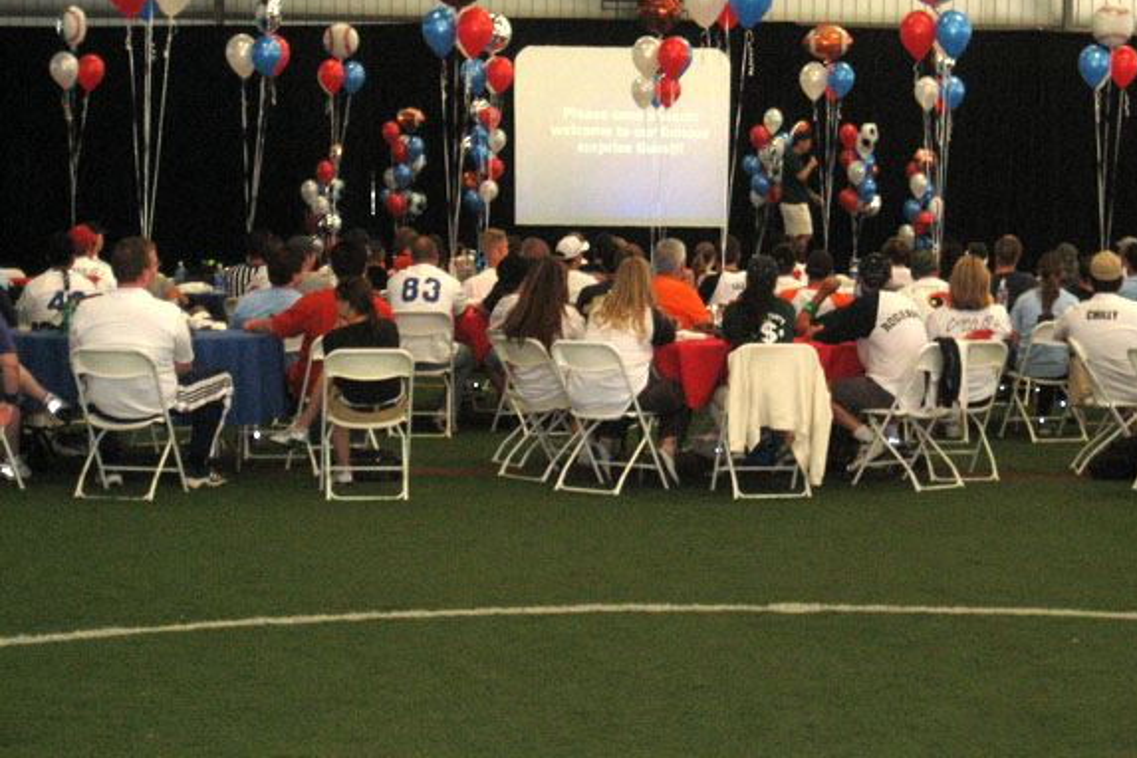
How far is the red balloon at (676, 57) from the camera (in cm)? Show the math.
Edge pixels: (674, 35), (674, 78)
True span ≈ 38.8 cm
Span in pixels = 78 − 35 = 43 px
Focal length ≈ 2060 px
Depth = focal length × true span ÷ span in pixels = 2060 × 38.8 ÷ 43 = 1858.8 cm
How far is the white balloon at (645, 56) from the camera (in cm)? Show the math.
Edge pixels: (647, 35), (645, 77)
True span ≈ 39.4 cm
Span in pixels = √((647 − 645)² + (77 − 35)²) = 42 px
Depth = focal length × true span ÷ span in pixels = 2060 × 39.4 ÷ 42 = 1932.5 cm
